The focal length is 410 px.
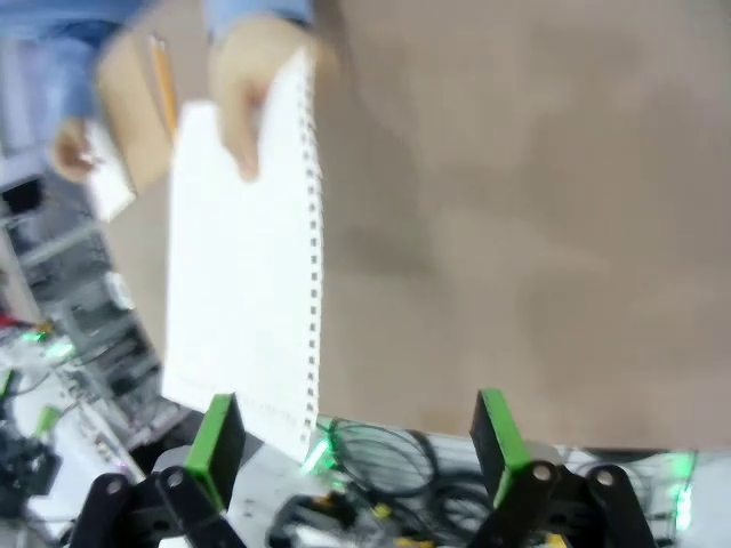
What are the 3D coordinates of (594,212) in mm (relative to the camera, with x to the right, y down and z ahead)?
(166, -52, 269)

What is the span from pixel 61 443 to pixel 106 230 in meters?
2.017

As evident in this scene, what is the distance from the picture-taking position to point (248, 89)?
0.221 metres

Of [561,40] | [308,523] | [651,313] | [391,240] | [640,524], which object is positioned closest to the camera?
[640,524]

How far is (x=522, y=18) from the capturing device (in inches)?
9.21

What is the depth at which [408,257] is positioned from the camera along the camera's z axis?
0.369 metres

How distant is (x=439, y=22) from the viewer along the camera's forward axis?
263 millimetres

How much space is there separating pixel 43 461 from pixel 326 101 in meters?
0.463

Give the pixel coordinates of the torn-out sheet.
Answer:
(247,251)

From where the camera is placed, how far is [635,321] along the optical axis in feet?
0.931

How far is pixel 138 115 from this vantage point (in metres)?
0.477

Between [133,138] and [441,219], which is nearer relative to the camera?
[441,219]

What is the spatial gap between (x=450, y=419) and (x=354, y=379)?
122mm

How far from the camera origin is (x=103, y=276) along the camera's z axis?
200.8 centimetres

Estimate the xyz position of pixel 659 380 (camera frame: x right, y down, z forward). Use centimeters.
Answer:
(25.4, 8.5, 29.0)

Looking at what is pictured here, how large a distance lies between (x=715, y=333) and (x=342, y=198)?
35.1 cm

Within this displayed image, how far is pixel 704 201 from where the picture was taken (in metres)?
0.219

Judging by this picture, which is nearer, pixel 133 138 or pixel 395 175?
pixel 395 175
